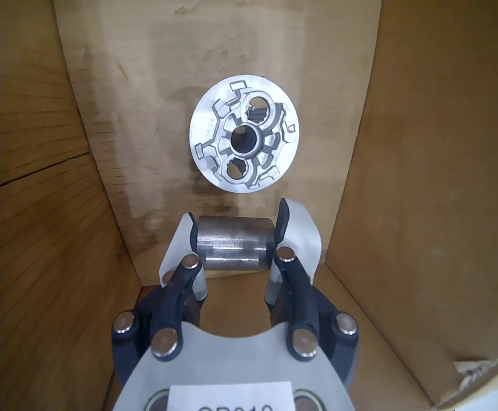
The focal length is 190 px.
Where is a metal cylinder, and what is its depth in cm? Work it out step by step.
Pixel: (228, 243)
Endpoints: (235, 269), (236, 217)
Span in pixels = √((236 − 235)² + (269 − 217)²) = 52 px
True span ≈ 3.1 cm
Distance from the camera = focal length × true span / span in pixels = 190 × 3.1 / 52 = 11.3 cm
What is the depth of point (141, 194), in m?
0.160
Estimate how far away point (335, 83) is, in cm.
14.2
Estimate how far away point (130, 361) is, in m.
0.060
